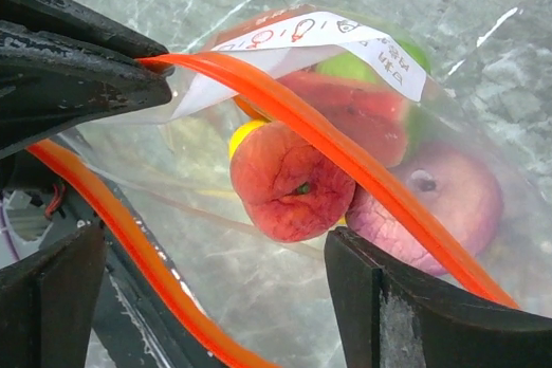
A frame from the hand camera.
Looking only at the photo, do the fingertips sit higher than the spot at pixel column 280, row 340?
yes
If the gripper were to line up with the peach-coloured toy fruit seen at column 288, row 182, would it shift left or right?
right
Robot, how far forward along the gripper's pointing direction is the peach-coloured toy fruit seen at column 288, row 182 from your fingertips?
0.061 m
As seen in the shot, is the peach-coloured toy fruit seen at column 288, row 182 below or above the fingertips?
above
